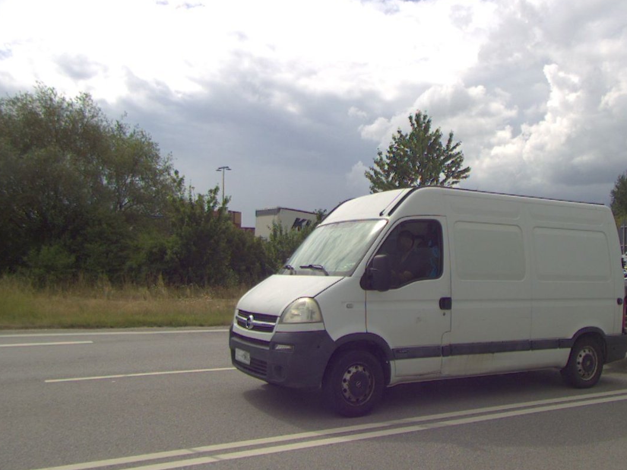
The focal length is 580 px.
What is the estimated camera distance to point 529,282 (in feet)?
23.5

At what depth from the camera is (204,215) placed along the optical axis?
27.4 m

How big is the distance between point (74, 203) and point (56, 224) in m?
1.23

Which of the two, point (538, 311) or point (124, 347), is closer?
point (538, 311)

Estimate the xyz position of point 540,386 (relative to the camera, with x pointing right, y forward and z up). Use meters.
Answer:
(2.86, 7.30, -1.84)

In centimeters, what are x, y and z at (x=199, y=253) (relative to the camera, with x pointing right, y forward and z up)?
(-534, 2736, -82)

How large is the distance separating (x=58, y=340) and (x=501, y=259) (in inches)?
304

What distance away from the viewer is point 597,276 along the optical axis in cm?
775

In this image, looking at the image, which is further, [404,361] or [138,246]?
[138,246]

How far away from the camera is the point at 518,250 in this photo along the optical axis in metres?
7.10

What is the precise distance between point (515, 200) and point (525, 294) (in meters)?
1.11

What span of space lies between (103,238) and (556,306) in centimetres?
2368

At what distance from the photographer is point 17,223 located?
31403 millimetres

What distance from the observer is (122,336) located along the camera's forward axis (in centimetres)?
1073

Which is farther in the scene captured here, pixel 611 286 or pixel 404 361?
pixel 611 286

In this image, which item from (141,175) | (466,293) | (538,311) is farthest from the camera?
(141,175)

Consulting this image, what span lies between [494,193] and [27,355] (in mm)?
6892

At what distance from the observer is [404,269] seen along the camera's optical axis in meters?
6.37

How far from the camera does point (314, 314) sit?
6838mm

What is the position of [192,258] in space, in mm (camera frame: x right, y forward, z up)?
(-5590, 26959, -1053)

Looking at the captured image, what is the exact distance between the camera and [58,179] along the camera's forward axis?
26.9 m

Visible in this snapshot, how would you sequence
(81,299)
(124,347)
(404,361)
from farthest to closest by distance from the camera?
(81,299) > (124,347) > (404,361)

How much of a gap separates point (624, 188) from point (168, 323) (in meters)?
54.9
